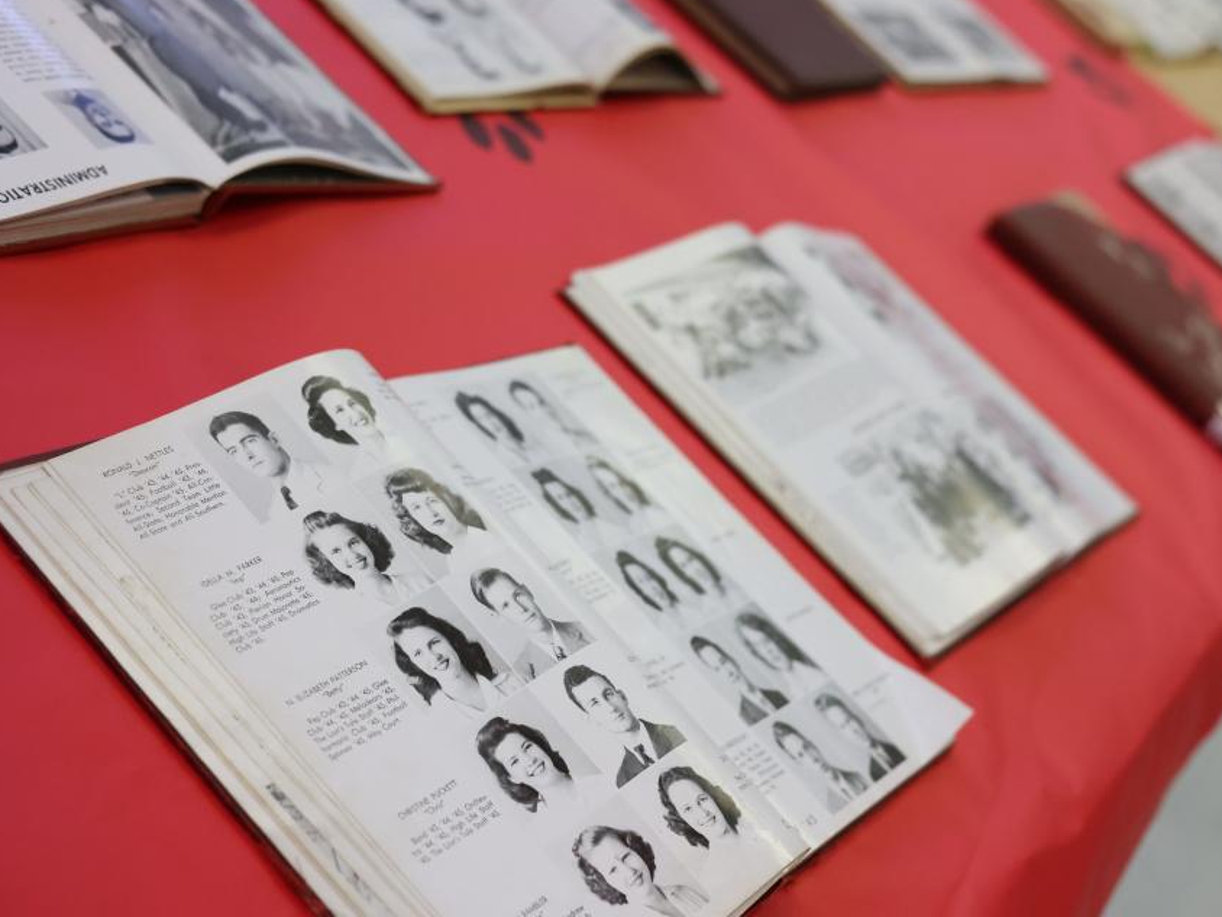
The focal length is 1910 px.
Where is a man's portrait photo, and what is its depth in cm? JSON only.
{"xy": [268, 461], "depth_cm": 62.0}
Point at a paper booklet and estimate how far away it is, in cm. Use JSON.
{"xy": [859, 420], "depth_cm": 81.6}
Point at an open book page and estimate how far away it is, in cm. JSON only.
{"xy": [689, 587], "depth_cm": 70.7}
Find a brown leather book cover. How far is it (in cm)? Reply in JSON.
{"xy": [1150, 320], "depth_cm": 103.1}
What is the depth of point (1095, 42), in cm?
137.1
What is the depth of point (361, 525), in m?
0.620
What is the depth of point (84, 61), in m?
0.687
